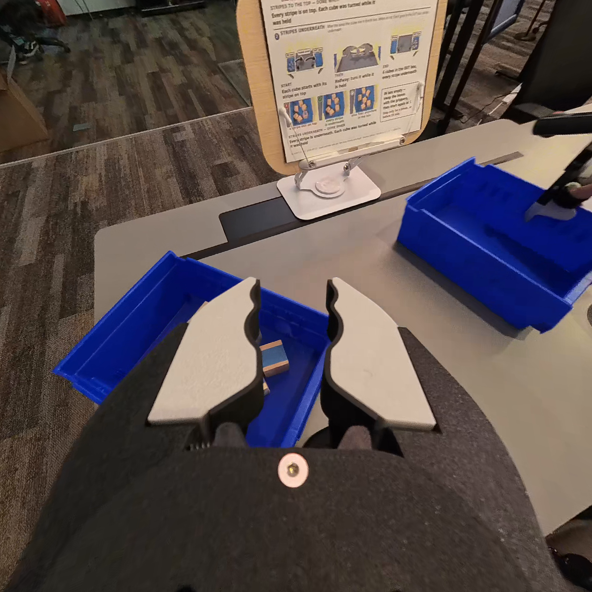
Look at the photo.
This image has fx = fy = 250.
In this picture, how far from the camera is the spot at (507, 481)? A rough figure will do. 5 centimetres
Could you figure out which of the spot at (157, 55) and the spot at (499, 322) is farther away? the spot at (157, 55)
Which of the spot at (536, 237) and the spot at (540, 70) is the camera farther from? the spot at (540, 70)
